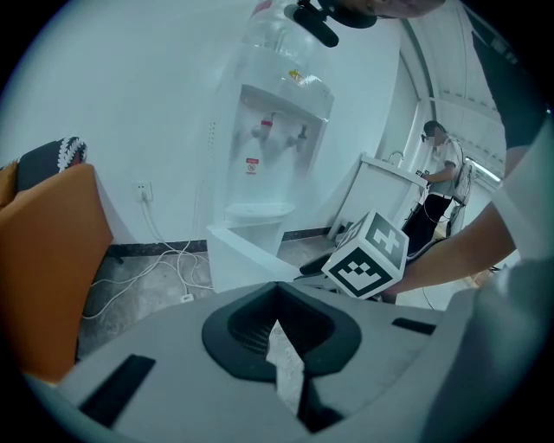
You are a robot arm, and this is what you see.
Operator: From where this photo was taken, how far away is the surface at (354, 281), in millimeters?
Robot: 124 millimeters
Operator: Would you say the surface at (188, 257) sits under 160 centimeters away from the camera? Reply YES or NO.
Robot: YES
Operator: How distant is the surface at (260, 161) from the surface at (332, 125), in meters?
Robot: 0.619 meters
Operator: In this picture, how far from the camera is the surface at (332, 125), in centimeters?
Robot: 62.5 centimeters
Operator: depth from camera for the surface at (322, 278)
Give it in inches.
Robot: 7.3 inches
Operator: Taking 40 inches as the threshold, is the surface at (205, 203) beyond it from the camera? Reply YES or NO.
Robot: NO
